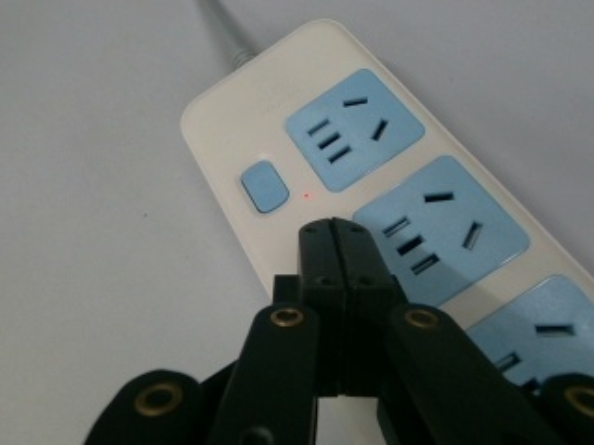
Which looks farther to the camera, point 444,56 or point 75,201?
point 75,201

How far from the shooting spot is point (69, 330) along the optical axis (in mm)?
162

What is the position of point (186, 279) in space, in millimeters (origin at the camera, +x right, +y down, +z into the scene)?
(-43, 22, 155)

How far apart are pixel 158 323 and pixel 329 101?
0.102m

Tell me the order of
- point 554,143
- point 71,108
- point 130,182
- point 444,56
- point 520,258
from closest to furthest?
point 520,258
point 554,143
point 444,56
point 130,182
point 71,108

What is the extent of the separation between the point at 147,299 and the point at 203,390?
0.345ft

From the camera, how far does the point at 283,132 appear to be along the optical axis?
13.3 centimetres

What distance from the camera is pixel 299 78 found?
139 millimetres

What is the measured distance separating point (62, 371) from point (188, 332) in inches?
2.21

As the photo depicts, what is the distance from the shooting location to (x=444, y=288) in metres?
0.103

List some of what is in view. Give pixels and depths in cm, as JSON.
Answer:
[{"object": "blue switch", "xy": [264, 186], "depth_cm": 12.8}]

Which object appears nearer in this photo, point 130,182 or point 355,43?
point 355,43

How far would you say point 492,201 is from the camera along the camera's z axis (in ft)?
0.352

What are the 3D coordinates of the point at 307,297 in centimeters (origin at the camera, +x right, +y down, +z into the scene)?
(0.2, 1.4, 7.6)

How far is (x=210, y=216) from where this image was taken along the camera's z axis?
16.2 centimetres

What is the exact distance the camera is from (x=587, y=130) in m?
0.135

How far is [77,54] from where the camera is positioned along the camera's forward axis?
0.227 meters

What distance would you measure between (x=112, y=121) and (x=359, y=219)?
14.6 cm
